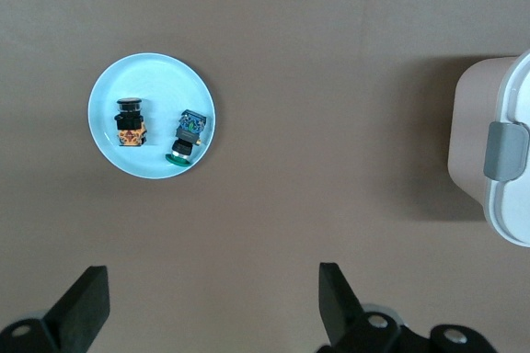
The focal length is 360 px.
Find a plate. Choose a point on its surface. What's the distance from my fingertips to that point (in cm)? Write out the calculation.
Where the fingertips would meet: pixel (216, 270), depth ≈ 16.4 cm
Plate: pixel (168, 88), depth ≈ 52.2 cm
Forward = object depth − fingertip depth = 52.2 − 16.4 = 35.8 cm
Right of the fingertips ≈ -9.2 cm
Down from the fingertips ≈ -13.2 cm
Distance = √(forward² + right² + down²) = √(35.8² + (-9.2)² + (-13.2)²) = 39.2 cm
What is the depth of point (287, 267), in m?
0.581
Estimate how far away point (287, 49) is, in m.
0.508
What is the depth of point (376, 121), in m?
0.529
